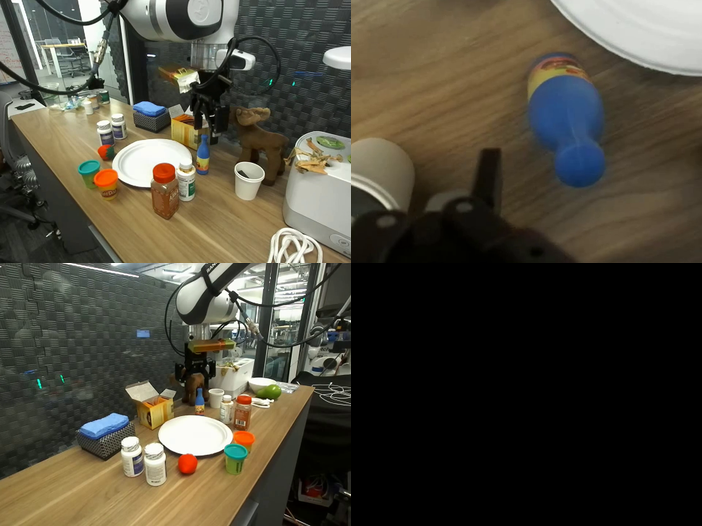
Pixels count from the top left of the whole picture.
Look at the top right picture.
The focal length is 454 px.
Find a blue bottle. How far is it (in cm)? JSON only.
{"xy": [565, 115], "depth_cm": 17.0}
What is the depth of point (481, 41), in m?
0.248
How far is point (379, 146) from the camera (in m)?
0.252
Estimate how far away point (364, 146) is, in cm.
24.9
